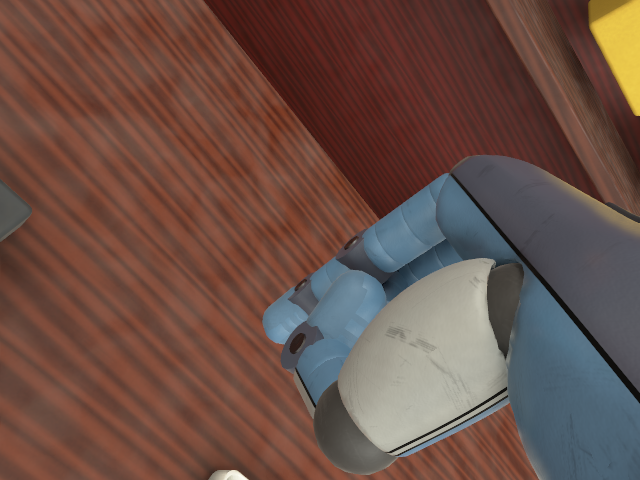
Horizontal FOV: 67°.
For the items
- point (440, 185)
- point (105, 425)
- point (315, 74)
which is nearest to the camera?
point (440, 185)

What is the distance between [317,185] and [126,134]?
23.9 cm

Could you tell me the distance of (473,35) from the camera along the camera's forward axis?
119.5 centimetres

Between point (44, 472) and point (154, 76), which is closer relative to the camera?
point (44, 472)

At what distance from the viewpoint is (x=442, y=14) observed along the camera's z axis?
1.190 m

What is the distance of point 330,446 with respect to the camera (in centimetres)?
9.2

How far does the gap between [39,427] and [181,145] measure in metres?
0.268

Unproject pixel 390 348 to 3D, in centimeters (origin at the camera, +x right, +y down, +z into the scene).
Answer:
(1.2, 1.9, 8.3)

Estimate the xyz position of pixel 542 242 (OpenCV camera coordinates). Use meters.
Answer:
(0.035, 0.000, 0.077)

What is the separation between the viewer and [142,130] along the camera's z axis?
1.462 ft

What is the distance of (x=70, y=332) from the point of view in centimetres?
34.9

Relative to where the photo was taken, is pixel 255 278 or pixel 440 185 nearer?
pixel 440 185

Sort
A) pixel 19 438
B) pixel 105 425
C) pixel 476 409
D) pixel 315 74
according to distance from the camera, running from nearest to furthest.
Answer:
pixel 476 409 < pixel 19 438 < pixel 105 425 < pixel 315 74

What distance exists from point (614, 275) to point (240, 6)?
148.9 centimetres

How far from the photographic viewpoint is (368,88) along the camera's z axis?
1387 millimetres

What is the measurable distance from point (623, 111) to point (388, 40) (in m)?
0.605

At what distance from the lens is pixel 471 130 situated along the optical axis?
1.354 metres

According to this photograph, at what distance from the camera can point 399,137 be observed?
1451 mm

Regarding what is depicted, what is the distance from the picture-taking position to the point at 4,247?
0.337 m

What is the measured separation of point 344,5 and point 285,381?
3.586ft

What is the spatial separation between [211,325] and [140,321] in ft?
0.215

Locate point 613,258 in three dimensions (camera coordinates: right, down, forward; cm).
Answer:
(4.0, 0.3, 6.6)

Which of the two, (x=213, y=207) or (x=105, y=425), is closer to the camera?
(x=105, y=425)
